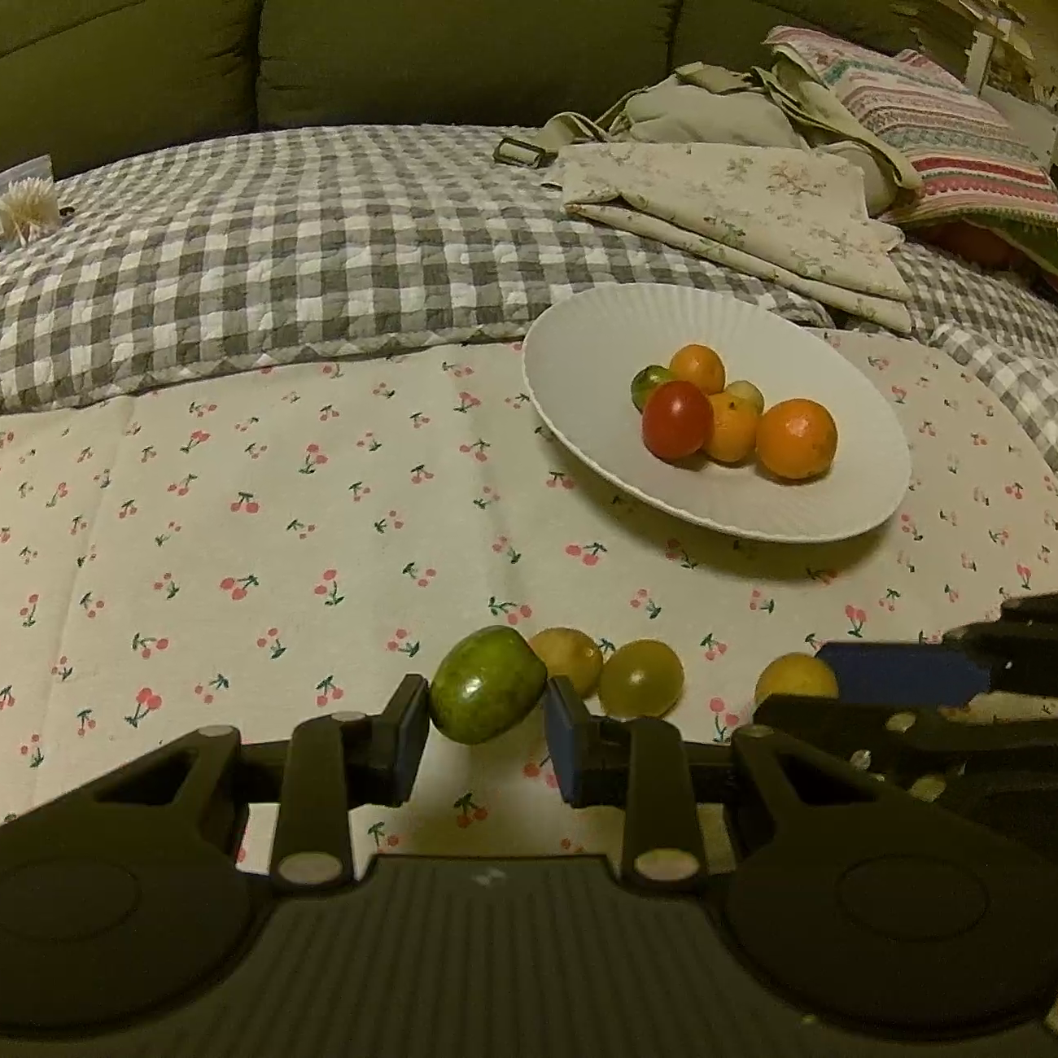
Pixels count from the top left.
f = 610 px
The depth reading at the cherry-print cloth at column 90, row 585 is nine inches.
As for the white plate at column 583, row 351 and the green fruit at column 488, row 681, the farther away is the white plate.
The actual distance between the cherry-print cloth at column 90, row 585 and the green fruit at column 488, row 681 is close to eight inches.
